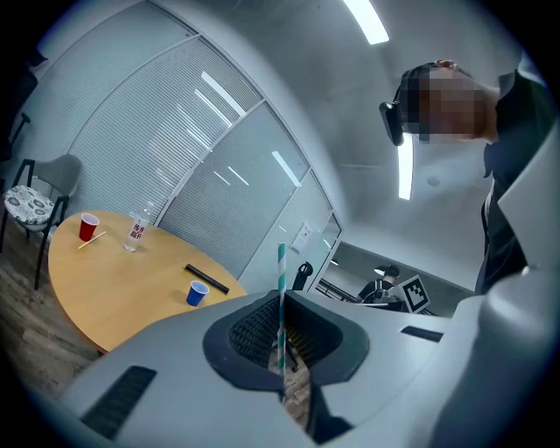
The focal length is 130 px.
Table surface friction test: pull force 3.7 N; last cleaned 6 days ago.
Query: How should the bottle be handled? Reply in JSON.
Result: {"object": "bottle", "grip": "around the body", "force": "gentle", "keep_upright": true}
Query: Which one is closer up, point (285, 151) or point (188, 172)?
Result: point (188, 172)
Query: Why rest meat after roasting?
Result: So it keeps its juices
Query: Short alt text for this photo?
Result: Gripper holding a striped straw near a table
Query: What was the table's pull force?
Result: The table's pull force was 3.7 N.
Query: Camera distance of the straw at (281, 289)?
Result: 10.3 cm
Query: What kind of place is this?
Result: An indoor office-like room
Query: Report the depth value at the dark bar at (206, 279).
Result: 61.5 cm
